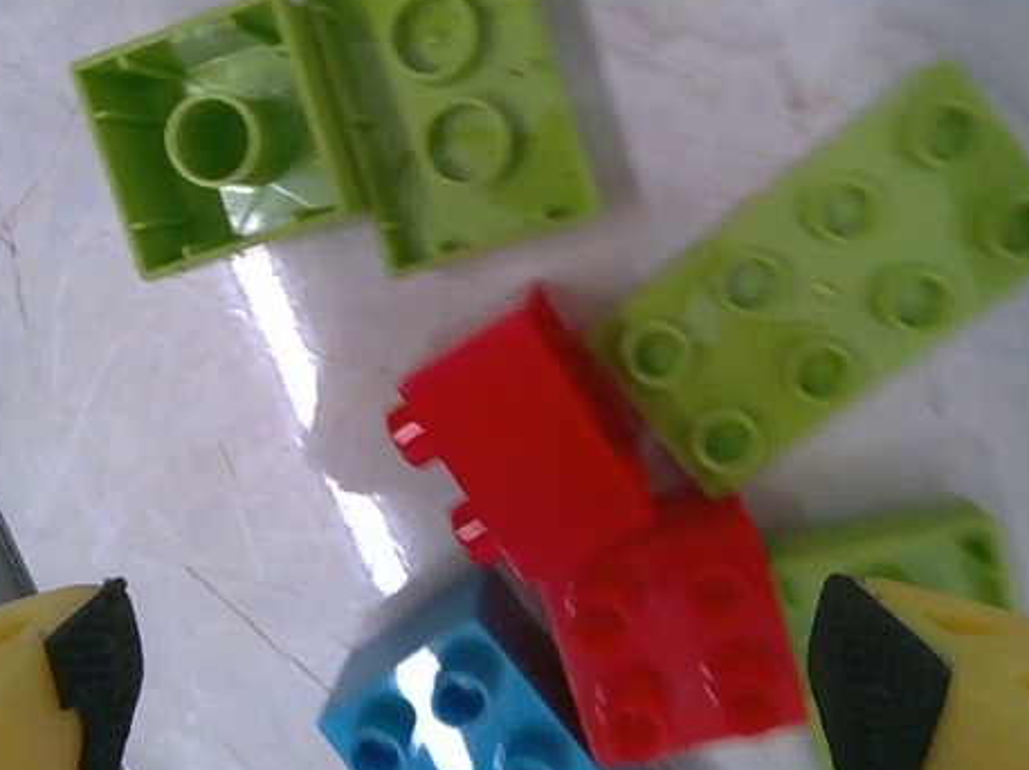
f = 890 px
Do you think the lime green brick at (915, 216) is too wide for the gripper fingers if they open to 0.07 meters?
No.
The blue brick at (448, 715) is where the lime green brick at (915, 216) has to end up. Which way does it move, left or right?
Left.
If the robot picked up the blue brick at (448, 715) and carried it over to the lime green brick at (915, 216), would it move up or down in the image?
Up.
